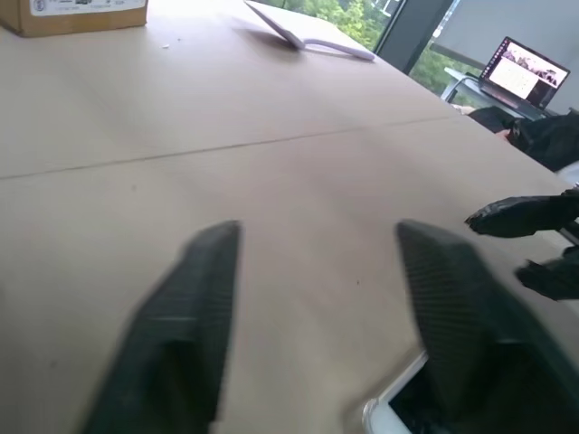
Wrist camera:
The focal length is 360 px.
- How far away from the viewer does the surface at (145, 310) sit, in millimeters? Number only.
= 66
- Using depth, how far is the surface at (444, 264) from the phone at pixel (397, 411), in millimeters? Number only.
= 101
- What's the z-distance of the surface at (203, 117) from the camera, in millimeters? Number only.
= 257
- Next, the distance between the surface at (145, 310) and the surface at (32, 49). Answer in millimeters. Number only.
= 257
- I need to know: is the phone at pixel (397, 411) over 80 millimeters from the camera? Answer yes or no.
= yes
